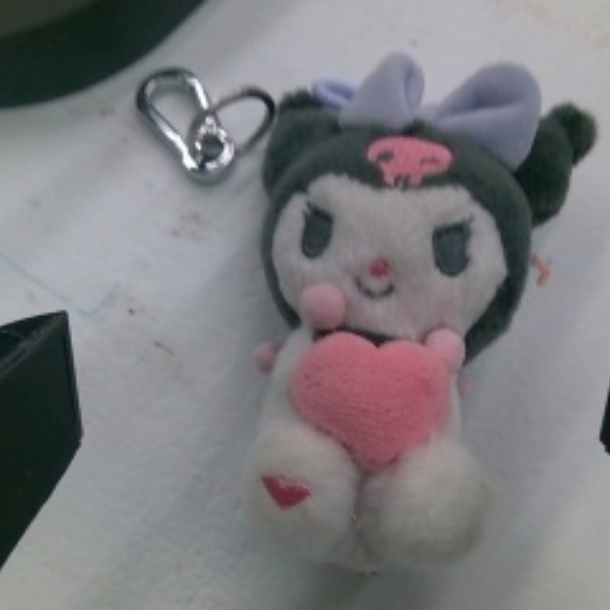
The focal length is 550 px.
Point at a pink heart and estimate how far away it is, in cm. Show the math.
Pixel: (369, 390)
Edges: (318, 343), (430, 435)
Size in the image = √((430 − 318)² + (435 − 343)²) = 145 px
Actual size ≈ 2.7 cm
Distance = focal length × actual size / size in the image = 550 × 2.7 / 145 = 10.2 cm
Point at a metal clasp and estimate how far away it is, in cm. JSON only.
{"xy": [207, 148], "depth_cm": 18.0}
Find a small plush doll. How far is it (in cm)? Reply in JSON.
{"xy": [413, 184], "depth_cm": 11.8}
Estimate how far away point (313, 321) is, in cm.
11.6
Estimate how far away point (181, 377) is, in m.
0.16
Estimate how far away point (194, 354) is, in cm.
16.0
